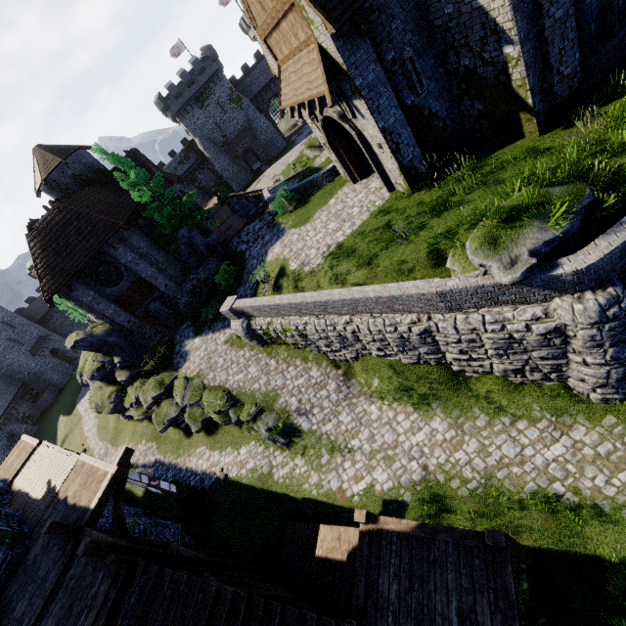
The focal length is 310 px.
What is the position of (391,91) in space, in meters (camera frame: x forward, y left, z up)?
(10.41, -2.62, 7.37)

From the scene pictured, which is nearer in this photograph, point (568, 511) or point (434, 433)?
point (568, 511)

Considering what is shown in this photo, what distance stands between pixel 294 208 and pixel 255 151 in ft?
137

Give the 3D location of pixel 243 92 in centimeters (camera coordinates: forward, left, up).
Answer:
(5222, 1167, 3680)

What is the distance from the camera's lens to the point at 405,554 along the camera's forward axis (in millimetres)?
6867

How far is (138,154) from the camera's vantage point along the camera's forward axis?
29359 millimetres

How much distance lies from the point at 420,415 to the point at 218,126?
55.4 metres

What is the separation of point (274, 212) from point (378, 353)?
1413 cm

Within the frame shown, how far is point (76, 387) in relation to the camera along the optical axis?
42219 mm

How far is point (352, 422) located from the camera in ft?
43.2

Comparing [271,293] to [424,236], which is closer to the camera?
[424,236]

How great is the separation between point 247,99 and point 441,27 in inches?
2001

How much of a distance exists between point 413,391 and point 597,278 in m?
6.72

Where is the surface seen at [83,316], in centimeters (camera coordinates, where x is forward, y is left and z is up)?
(5153, 3776, -56)

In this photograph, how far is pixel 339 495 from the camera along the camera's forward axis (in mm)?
11617

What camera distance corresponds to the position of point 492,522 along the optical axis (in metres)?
8.66

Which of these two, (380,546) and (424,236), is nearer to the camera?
(380,546)

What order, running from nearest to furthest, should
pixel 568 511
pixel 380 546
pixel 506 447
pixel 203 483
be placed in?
1. pixel 380 546
2. pixel 568 511
3. pixel 506 447
4. pixel 203 483

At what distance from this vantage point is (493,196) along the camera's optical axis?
30.0 ft

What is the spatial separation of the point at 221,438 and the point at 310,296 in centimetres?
1048

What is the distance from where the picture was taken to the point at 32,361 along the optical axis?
47.5 metres

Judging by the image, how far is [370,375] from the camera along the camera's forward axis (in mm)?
13438

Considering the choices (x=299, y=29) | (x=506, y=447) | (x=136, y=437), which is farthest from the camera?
(x=136, y=437)
